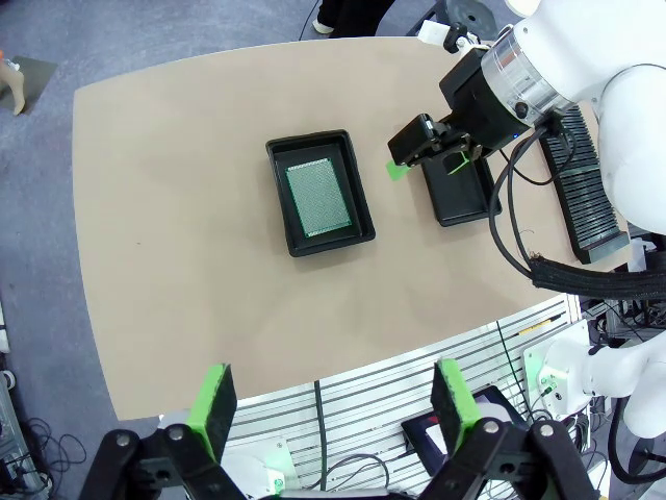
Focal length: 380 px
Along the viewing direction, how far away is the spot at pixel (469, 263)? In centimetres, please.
Approximately 65.3 centimetres.
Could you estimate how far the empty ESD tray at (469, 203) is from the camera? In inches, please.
Approximately 26.1 inches.
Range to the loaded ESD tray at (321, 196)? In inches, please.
Approximately 23.9 inches.
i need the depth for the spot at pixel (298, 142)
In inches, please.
Approximately 23.2 inches.
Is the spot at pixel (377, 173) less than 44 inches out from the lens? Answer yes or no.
Yes.
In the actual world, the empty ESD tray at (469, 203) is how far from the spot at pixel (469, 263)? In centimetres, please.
Approximately 11.1 centimetres.
